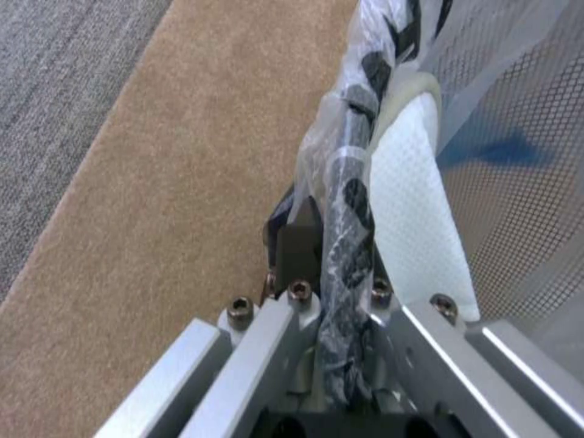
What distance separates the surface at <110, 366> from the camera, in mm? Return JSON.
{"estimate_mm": 339}
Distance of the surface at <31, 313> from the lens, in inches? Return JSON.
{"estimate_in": 13.2}
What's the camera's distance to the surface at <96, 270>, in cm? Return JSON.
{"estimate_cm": 36.3}
